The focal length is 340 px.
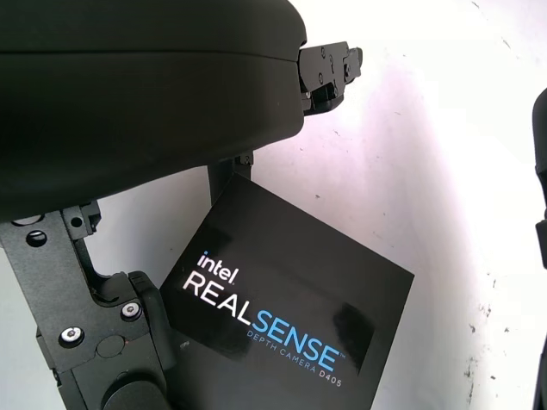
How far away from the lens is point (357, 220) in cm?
25.1

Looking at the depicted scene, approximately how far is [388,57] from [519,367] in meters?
0.270

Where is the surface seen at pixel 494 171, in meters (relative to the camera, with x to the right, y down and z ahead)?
(0.196, -0.029, 0.297)

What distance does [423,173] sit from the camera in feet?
0.912

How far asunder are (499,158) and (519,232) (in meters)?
0.067

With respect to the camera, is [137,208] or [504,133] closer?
[137,208]

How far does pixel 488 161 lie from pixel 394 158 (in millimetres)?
96

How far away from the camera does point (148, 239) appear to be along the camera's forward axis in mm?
207

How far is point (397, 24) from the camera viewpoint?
314mm

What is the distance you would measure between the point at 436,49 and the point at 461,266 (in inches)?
8.03

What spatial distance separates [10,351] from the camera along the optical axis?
0.169 meters

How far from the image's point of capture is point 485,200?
286 millimetres

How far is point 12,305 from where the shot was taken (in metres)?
0.175

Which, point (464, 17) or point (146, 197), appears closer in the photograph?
point (146, 197)

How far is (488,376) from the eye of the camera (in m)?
0.243

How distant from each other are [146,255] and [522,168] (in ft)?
1.075

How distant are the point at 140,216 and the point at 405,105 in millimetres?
233

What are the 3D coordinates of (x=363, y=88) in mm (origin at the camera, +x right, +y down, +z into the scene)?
(76, -99, 284)

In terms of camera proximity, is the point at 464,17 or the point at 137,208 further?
the point at 464,17

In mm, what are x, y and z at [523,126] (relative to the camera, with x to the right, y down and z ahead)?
(240, -76, 321)

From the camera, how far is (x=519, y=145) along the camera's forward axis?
12.33 inches
